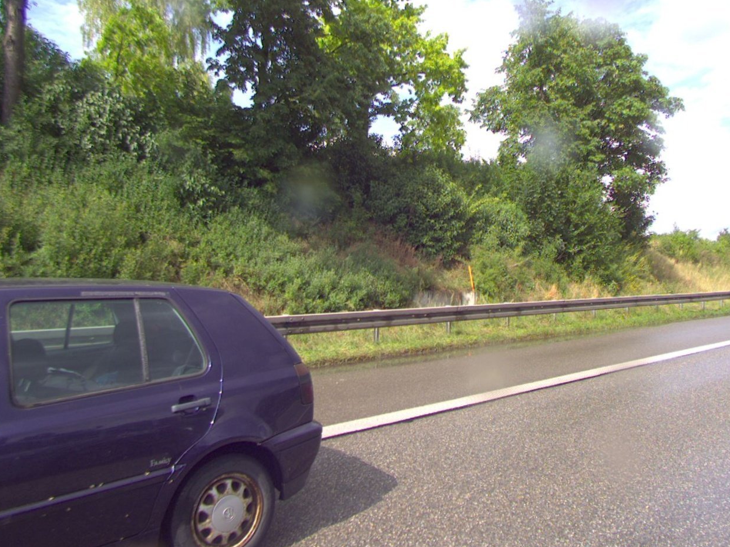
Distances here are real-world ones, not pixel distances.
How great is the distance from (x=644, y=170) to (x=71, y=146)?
76.0 feet

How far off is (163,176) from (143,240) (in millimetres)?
2129

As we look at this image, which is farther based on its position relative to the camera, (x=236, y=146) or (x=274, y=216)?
(x=236, y=146)

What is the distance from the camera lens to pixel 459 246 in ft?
63.4

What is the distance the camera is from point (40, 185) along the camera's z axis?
37.7ft

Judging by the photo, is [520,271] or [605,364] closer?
[605,364]

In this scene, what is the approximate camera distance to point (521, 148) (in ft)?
77.9

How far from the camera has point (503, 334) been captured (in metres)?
12.2

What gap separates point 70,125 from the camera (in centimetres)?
1342

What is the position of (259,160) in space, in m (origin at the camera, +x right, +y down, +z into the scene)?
(-2.83, -2.92, 15.67)

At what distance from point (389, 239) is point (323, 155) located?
123 inches

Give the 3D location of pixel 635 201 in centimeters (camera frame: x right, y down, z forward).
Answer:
(1258, -325, 2696)

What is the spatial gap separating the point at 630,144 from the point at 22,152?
79.1ft

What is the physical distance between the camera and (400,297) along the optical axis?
47.7 feet

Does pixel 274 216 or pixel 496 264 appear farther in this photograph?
pixel 496 264

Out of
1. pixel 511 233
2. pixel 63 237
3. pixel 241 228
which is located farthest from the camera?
pixel 511 233

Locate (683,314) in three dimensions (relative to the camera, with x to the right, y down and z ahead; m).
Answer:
(9.91, 1.24, 18.02)

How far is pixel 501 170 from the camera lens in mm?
26054

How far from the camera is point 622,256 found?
84.9ft

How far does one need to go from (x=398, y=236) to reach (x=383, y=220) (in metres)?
0.80

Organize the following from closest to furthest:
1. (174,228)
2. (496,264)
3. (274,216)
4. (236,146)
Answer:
(174,228) < (274,216) < (236,146) < (496,264)

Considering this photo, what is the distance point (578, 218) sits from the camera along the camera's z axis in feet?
73.3

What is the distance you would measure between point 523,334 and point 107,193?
891 cm
